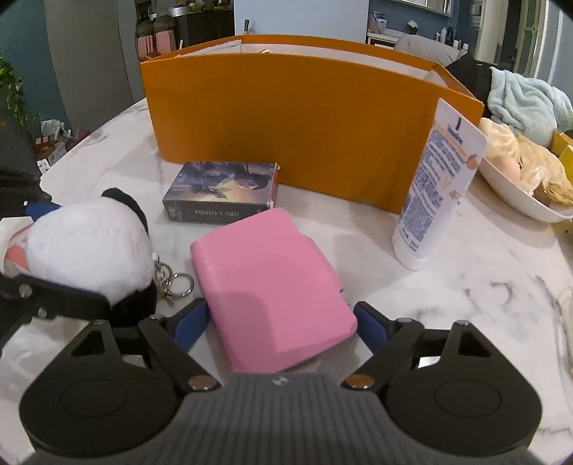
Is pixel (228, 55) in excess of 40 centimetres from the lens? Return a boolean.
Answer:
false
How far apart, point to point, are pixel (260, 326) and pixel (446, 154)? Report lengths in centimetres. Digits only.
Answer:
13.7
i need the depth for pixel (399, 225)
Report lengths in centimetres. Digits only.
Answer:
18.2
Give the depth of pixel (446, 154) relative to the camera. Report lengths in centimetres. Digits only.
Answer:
12.7
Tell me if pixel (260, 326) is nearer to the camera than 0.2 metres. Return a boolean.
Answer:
true
